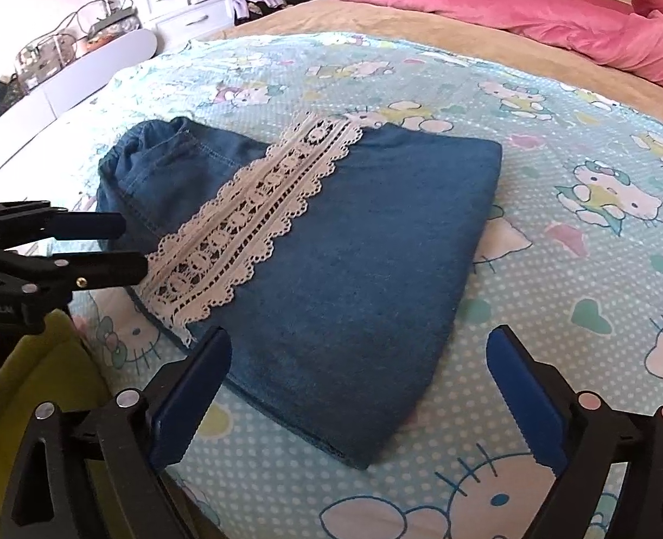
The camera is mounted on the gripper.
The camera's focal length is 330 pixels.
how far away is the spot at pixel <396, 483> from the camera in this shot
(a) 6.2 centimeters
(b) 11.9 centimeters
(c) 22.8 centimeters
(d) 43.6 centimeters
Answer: b
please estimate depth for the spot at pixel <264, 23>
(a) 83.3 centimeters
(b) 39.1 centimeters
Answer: a
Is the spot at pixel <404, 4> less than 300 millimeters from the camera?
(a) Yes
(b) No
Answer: b
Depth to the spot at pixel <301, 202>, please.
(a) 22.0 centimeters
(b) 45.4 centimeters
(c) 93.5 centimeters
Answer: a
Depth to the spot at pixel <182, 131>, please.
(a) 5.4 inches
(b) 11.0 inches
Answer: b
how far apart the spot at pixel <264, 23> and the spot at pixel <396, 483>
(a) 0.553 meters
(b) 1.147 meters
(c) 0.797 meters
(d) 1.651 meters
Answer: b
